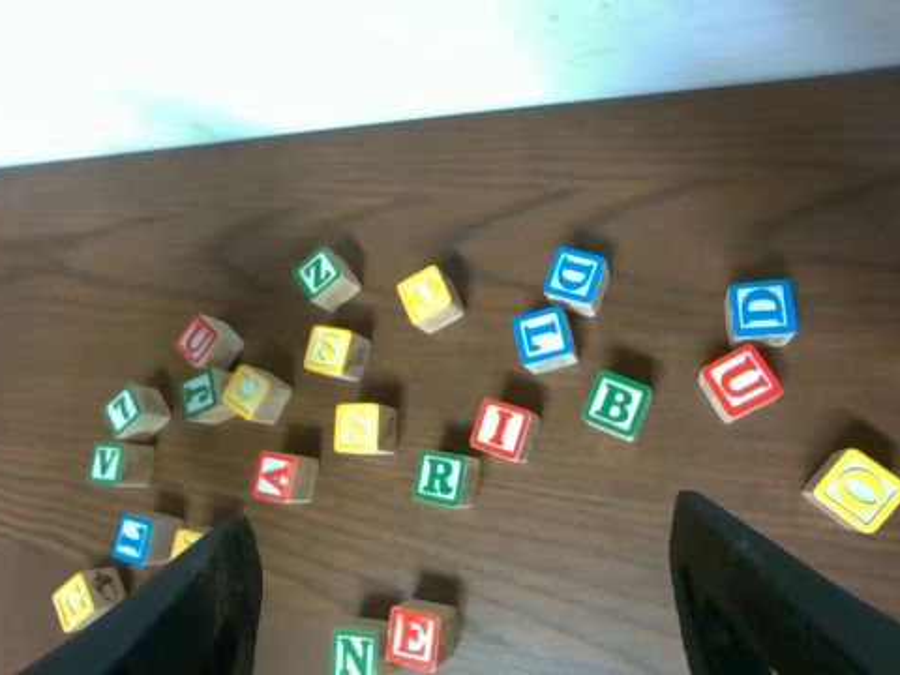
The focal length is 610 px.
Q: If the yellow block at (859, 490) were slid left in the camera's view with the gripper held still, would the two get closer?
A: yes
Q: To put a marker next to the green block at (617, 400) on the side nearest the yellow block at (859, 490), should it go on the right or left of the green block at (617, 400) in the photo?
A: right
